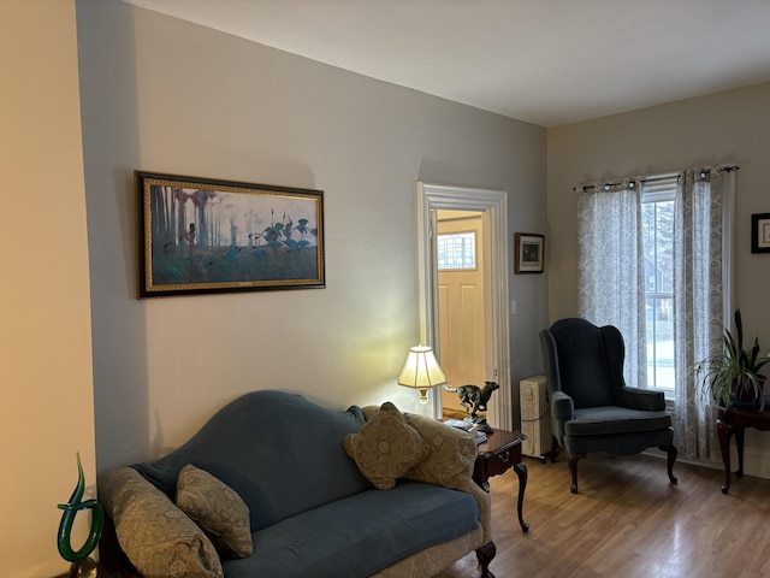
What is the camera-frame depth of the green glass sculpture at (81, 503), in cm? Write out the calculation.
Edges: (78, 453), (75, 564)
Real size parallel to the image plane ≈ 37.4 cm
Size in the image = sqrt((78 - 75)^2 + (564 - 453)^2) = 111 px
Focal length ≈ 580 px
Depth = focal length * real size / size in the image = 580 * 37.4 / 111 = 195.4 cm
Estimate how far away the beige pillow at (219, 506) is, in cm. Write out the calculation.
Edges: (180, 471), (253, 552)
Real size parallel to the image plane ≈ 41.1 cm
Size in the image = sqrt((253 - 180)^2 + (552 - 471)^2) = 109 px
Depth = focal length * real size / size in the image = 580 * 41.1 / 109 = 218.7 cm
